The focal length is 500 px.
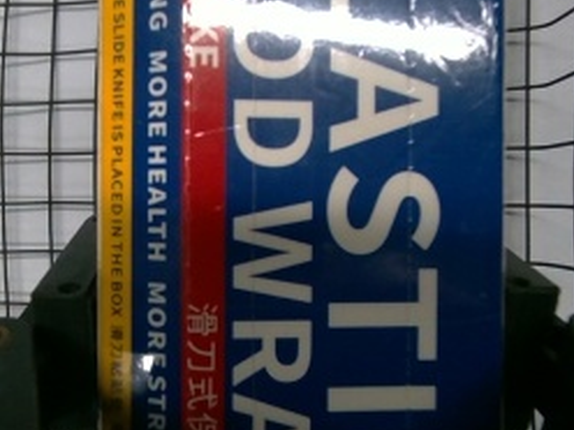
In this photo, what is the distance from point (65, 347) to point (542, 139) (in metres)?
0.112

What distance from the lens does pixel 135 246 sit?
5.6cm

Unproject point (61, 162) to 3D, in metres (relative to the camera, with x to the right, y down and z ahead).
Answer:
(-0.060, -0.014, 0.127)

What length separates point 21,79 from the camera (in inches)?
4.99

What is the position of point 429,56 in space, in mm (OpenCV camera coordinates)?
(15, -18, 57)

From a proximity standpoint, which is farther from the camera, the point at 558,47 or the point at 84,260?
the point at 558,47

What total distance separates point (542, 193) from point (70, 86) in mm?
119

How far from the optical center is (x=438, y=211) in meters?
0.059

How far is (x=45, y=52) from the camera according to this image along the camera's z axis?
0.414 ft

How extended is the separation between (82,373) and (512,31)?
4.61 inches

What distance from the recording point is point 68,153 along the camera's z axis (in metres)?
0.127

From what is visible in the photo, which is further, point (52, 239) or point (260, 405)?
point (52, 239)

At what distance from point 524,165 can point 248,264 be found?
9.1 centimetres

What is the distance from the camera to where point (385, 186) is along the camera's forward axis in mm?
58

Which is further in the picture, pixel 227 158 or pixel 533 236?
pixel 533 236

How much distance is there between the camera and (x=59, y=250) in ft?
0.422

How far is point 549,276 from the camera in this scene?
0.124m

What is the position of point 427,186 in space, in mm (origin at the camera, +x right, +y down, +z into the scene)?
(15, -3, 58)

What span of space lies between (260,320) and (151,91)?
2.9 centimetres

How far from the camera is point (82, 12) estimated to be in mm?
125
